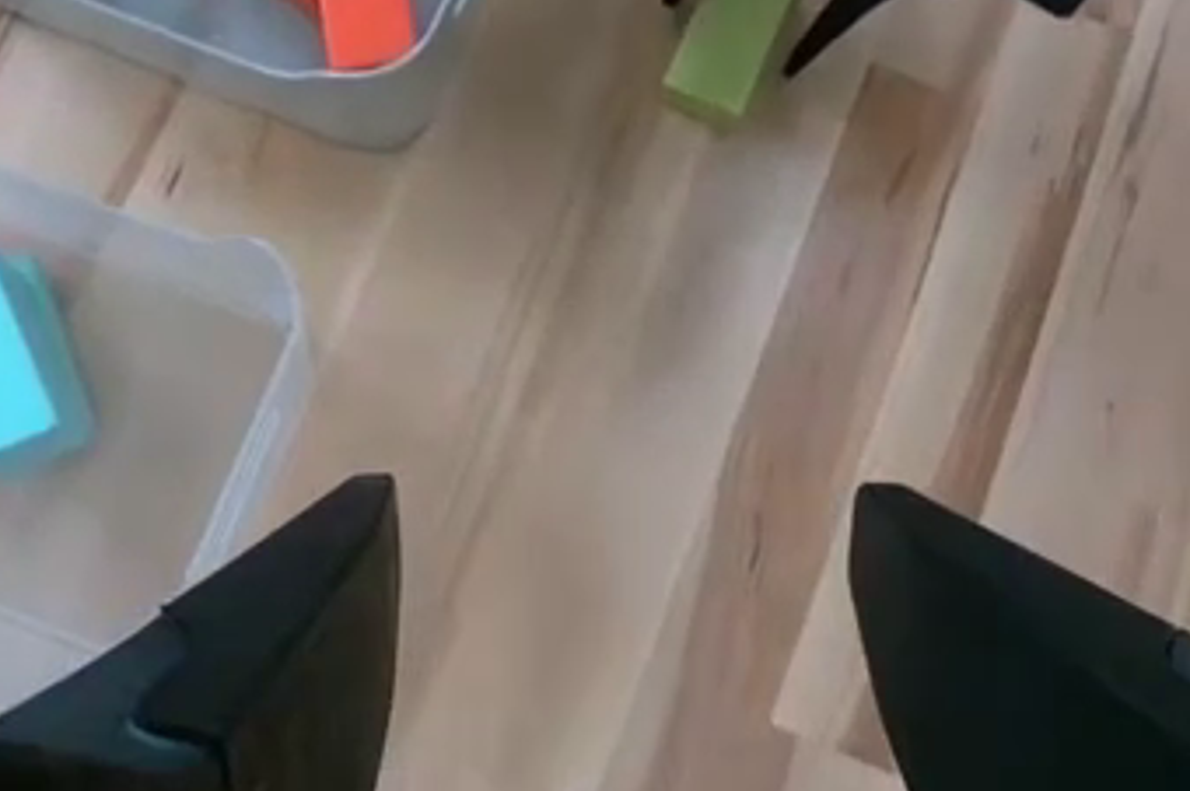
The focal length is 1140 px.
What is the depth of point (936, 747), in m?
0.09
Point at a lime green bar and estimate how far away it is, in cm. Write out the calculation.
Position in the image: (726, 57)
Edge pixels: (690, 17), (774, 54)
Apparent span = √((774 − 690)² + (54 − 17)²) = 92 px
True span ≈ 3.2 cm
Distance from the camera = focal length × true span ÷ apparent span = 1140 × 3.2 ÷ 92 = 39.7 cm
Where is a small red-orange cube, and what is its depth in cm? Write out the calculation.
Position in the image: (365, 19)
Edge pixels: (324, 32), (410, 16)
Apparent span = √((410 − 324)² + (32 − 16)²) = 87 px
True span ≈ 2.8 cm
Distance from the camera = focal length × true span ÷ apparent span = 1140 × 2.8 ÷ 87 = 36.7 cm
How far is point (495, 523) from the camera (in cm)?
36.9
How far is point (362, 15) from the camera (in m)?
0.37
